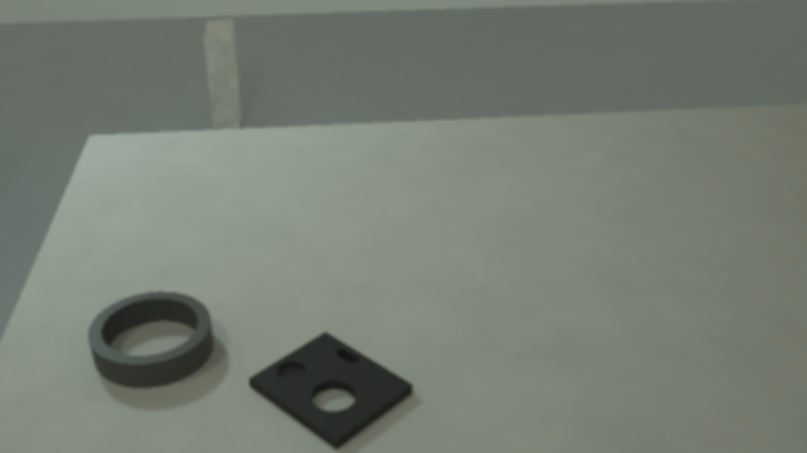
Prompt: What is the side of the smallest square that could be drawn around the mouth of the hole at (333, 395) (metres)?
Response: 0.033

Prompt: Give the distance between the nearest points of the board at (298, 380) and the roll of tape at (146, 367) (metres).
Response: 0.047

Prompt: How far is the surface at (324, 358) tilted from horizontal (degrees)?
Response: 0

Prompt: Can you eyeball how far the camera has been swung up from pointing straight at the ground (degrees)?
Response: 61

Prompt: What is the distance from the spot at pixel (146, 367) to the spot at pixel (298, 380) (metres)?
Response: 0.114

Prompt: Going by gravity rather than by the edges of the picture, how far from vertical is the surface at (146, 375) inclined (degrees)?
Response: 0

